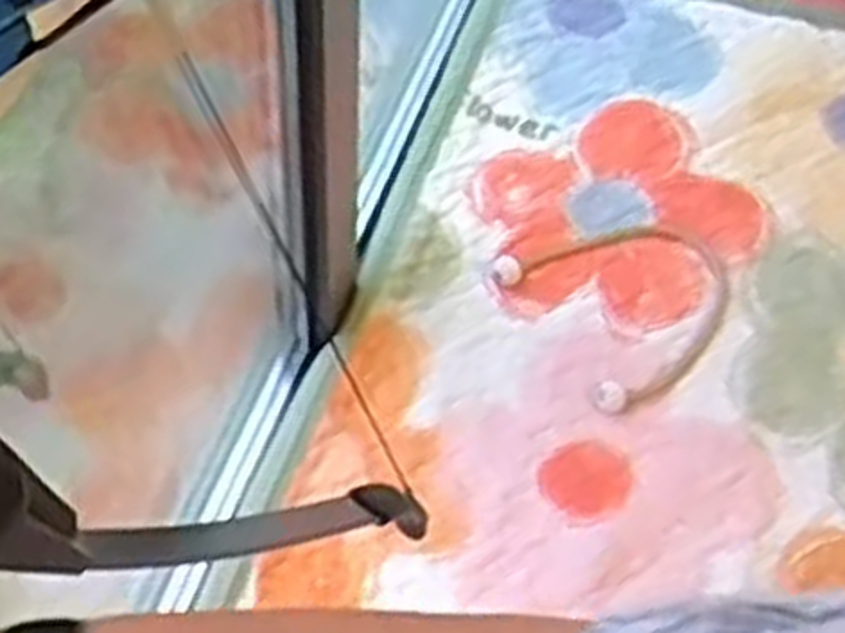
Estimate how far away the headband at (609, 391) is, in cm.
127.0
